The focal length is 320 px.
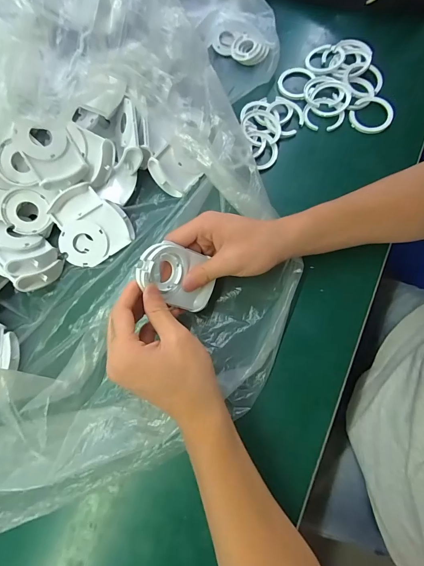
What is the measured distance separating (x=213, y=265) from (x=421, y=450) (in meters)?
0.344

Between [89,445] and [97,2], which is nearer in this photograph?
[89,445]

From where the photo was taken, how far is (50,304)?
0.366m

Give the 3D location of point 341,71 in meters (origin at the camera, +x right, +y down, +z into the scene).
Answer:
(0.173, -0.284, 0.419)

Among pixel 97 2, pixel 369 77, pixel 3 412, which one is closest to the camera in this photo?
pixel 3 412

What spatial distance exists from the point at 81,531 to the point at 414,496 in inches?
14.43

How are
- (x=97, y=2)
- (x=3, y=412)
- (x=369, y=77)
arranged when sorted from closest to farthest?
(x=3, y=412) < (x=97, y=2) < (x=369, y=77)

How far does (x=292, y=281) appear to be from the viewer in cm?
33.4

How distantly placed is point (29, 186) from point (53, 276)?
106 millimetres

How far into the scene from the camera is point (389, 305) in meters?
0.515

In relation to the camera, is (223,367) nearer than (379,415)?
Yes

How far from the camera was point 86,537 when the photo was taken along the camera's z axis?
0.997 ft

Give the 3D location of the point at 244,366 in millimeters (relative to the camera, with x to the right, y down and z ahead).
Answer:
(31, 80, 317)

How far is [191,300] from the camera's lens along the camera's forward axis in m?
0.325

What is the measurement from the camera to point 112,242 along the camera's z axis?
0.376 meters

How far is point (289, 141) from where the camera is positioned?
41.3cm

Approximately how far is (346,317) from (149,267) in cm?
21.0

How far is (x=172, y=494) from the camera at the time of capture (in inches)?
11.96

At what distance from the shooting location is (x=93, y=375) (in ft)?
1.112

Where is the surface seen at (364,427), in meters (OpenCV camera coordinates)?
(0.204, 0.193, 0.444)

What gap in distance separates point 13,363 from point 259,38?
499 mm

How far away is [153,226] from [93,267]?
8.6 cm
